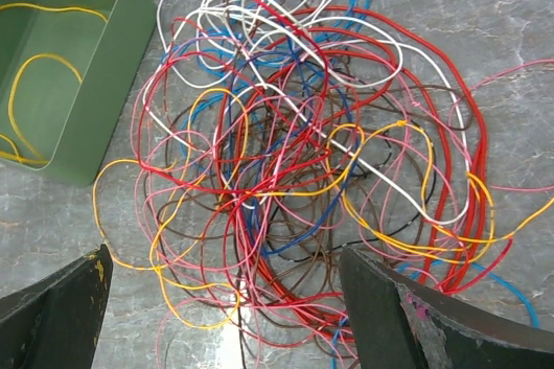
Q1. can u tell if the green box at (68,118) is left or right of gripper
A1. left

Q2. Estimate the camera's range to the green box at (68,118). Answer in cm.
A2. approx. 33.8 centimeters

